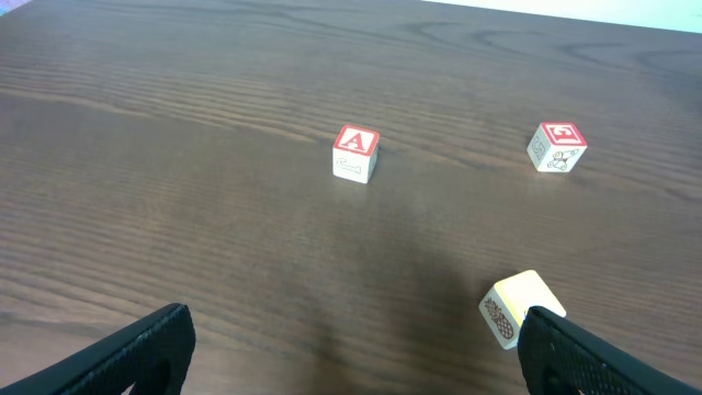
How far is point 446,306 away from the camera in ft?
0.739

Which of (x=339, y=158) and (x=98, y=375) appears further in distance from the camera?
(x=339, y=158)

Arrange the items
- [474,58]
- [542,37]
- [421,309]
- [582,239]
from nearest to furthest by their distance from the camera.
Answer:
[421,309]
[582,239]
[474,58]
[542,37]

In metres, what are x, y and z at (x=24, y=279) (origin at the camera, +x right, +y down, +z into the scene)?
(-0.210, 0.052, 0.225)

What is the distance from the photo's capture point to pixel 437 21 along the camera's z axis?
48.7 centimetres

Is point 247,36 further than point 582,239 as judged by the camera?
Yes

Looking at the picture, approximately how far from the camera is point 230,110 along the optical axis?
0.343 meters

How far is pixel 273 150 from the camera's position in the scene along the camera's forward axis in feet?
1.016

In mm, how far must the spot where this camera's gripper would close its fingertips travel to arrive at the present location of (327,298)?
134

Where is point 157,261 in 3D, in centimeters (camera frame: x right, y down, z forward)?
(-13.1, 4.2, 23.7)

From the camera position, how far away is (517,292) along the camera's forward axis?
0.199 meters

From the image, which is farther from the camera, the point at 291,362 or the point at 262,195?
the point at 262,195

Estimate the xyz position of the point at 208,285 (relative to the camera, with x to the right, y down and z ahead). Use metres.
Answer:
(-0.093, 0.056, 0.228)

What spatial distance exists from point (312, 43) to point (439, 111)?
187 mm

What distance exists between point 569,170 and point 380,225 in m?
0.178

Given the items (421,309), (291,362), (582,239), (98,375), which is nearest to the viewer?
(98,375)

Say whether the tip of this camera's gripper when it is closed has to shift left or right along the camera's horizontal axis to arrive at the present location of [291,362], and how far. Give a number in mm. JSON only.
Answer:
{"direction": "left", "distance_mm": 34}

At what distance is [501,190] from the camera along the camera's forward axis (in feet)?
0.956

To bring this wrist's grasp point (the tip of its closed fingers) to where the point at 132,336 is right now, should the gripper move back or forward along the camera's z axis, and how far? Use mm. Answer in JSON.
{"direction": "back", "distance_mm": 23}

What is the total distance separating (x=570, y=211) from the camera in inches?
11.02

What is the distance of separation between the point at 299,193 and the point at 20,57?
37.3 cm

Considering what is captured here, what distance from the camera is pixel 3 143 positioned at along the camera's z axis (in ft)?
0.990

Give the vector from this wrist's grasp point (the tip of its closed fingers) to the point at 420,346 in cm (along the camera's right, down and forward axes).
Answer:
(4.1, 5.3, 11.4)

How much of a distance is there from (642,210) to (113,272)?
39.5 cm

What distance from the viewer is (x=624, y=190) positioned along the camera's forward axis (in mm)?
297

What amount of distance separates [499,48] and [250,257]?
0.396m

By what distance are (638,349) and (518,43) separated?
38.0cm
